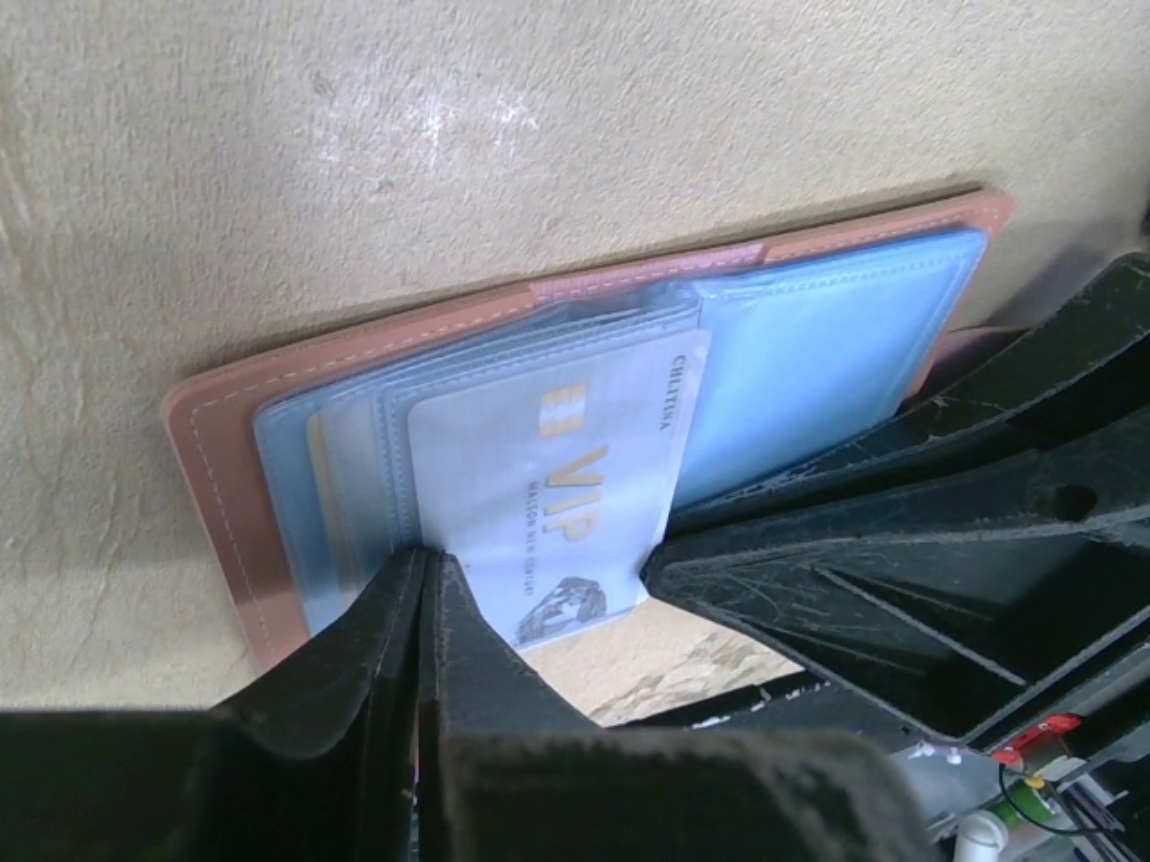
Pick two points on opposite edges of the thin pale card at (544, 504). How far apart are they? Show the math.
Real size ≈ 5.4 cm
Edge pixels: (423, 536), (678, 469)
Size in the image = √((678 - 423)² + (536 - 469)²) = 264 px
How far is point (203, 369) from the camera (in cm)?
11.2
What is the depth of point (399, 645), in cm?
9.6
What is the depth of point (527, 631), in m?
0.18
